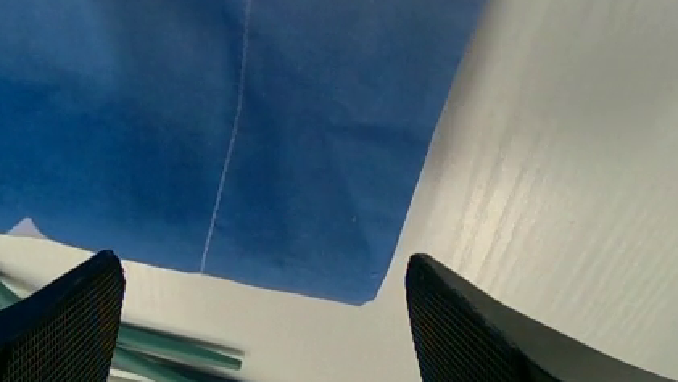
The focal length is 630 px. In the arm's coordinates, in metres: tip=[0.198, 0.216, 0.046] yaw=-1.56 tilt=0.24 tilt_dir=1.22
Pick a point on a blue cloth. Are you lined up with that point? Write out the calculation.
Blue cloth: at (165, 29)
Where the gripper would land: (281, 192)
Gap right in the image ≈ -0.028 m
Gap up in the image ≈ 0.044 m
Image right, in the arm's axes = (cos(yaw), sin(yaw)) = (cos(-1.56), sin(-1.56)) = (0.011, -1.000)
Image up, in the arm's axes = (-sin(yaw), cos(yaw)) = (1.000, 0.011)
Move = gap right * image right + gap up * image up = -0.028 * (0.011, -1.000) + 0.044 * (1.000, 0.011) = (0.044, 0.028) m
New position = tip + move = (0.198, 0.216) + (0.044, 0.028) = (0.242, 0.244) m
Distance to move = sqrt(0.044^2 + 0.028^2) = 0.052 m
Lined up (within 0.02 m)? 0.052 >= 0.02, so no
